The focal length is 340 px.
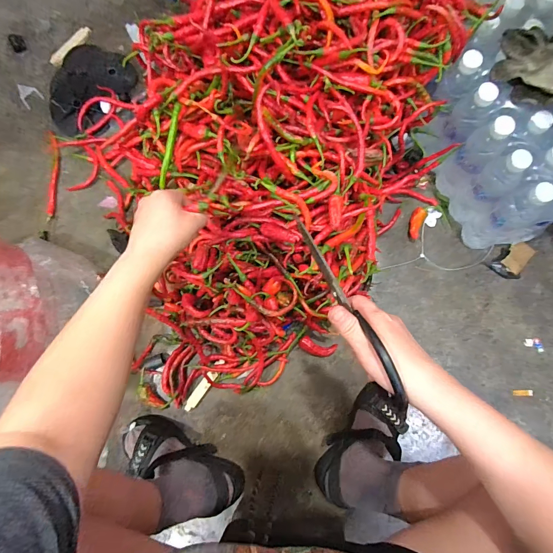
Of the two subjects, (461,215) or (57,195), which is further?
(57,195)

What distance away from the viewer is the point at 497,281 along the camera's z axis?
26.33 inches

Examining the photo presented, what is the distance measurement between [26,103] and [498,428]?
107.5 cm

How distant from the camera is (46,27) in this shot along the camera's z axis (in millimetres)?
872

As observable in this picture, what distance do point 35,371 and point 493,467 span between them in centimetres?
38.0

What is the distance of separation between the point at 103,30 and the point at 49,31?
116 mm

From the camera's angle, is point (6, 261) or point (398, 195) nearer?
point (6, 261)

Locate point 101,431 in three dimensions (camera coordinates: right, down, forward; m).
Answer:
(-0.151, 0.136, 0.306)

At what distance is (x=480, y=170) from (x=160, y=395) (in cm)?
73.5

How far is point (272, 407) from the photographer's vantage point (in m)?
0.672

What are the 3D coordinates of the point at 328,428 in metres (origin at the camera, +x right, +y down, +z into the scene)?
(0.109, 0.311, 0.676)

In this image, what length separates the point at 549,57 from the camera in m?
0.483

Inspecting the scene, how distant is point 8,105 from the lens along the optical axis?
84.2 cm

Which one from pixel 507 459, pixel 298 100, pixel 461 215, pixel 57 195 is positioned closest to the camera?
pixel 507 459

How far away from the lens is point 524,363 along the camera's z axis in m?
0.656

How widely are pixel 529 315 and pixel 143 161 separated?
2.624ft

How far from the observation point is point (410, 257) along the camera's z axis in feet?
2.323

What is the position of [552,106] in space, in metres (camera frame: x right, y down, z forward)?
(0.444, -0.272, 0.525)

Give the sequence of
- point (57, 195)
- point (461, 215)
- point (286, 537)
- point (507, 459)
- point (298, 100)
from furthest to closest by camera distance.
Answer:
point (57, 195) → point (461, 215) → point (286, 537) → point (298, 100) → point (507, 459)

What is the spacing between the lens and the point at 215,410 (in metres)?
0.696

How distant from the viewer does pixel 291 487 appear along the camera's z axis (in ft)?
2.146

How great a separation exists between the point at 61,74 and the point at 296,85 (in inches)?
23.00

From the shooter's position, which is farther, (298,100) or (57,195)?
(57,195)
